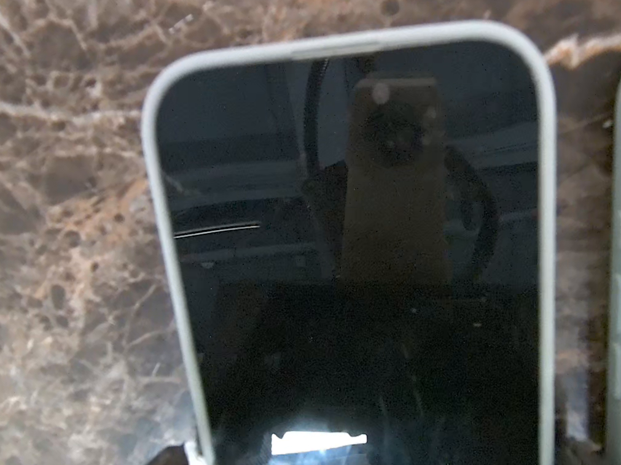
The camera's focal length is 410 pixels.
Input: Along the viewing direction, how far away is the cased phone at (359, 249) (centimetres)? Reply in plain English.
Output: That's 8.4cm.
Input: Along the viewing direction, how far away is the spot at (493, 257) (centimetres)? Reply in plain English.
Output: That's 7.9cm.
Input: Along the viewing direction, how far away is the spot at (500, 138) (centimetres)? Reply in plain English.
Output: That's 7.5cm.
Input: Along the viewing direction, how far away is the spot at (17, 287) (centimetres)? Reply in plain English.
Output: That's 10.7cm.
